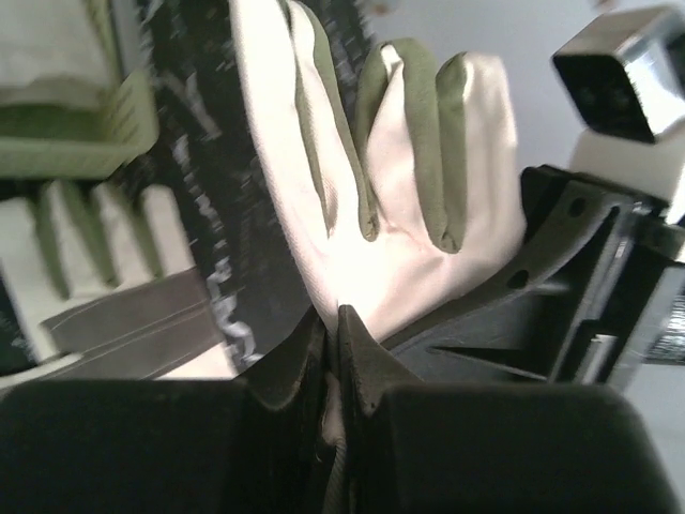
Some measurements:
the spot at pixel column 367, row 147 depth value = 15.1 centimetres.
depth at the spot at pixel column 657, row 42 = 13.9 centimetres.
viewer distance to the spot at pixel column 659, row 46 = 13.9 centimetres.
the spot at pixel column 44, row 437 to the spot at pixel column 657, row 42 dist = 18.9 centimetres.
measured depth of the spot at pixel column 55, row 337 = 31.3 centimetres.
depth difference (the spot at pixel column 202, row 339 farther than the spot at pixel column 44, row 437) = 35.5 centimetres.
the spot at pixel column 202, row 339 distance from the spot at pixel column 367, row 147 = 29.3 centimetres.
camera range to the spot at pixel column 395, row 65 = 14.9 centimetres.
